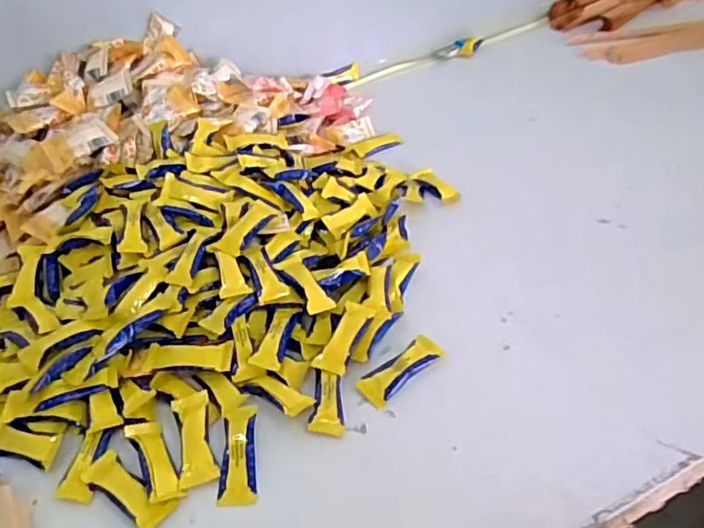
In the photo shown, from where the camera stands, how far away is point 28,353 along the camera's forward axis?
450 mm

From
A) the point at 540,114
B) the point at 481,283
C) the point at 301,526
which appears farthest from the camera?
the point at 540,114

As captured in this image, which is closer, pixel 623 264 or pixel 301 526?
pixel 301 526

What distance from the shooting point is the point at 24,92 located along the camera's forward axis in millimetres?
666

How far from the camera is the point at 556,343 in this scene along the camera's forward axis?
0.465 m

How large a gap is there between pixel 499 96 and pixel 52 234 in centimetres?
61.3

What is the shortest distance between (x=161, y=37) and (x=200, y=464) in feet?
1.865

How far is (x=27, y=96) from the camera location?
2.190ft

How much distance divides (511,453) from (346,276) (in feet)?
0.633

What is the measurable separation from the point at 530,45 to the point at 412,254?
0.590 m

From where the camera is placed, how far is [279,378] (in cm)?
45.3

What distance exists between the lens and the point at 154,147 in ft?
2.048

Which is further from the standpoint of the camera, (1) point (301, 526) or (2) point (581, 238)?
(2) point (581, 238)

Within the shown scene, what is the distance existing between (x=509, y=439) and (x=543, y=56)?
0.703m

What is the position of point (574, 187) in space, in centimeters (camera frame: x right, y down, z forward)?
(22.9, -8.0, 62.6)

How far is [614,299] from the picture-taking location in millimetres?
499

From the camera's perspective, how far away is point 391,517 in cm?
36.6

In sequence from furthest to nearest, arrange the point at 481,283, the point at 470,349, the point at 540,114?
the point at 540,114
the point at 481,283
the point at 470,349

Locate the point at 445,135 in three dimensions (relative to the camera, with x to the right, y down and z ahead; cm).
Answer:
(12.2, -17.0, 78.4)

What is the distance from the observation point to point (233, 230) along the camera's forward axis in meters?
0.511

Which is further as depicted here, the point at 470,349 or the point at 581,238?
the point at 581,238

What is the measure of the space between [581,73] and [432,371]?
1.972 feet

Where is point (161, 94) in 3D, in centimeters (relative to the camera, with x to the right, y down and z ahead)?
(-21.6, -19.2, 65.5)
